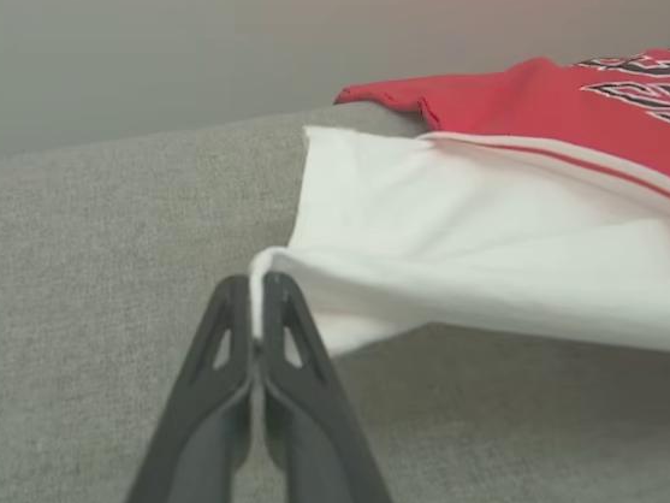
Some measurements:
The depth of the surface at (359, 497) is 6 centimeters.
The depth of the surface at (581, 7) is 52 centimeters.
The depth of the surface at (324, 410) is 7 centimeters.
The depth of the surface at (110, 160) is 26 centimeters.
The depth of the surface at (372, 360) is 18 centimeters.
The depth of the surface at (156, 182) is 24 centimeters.
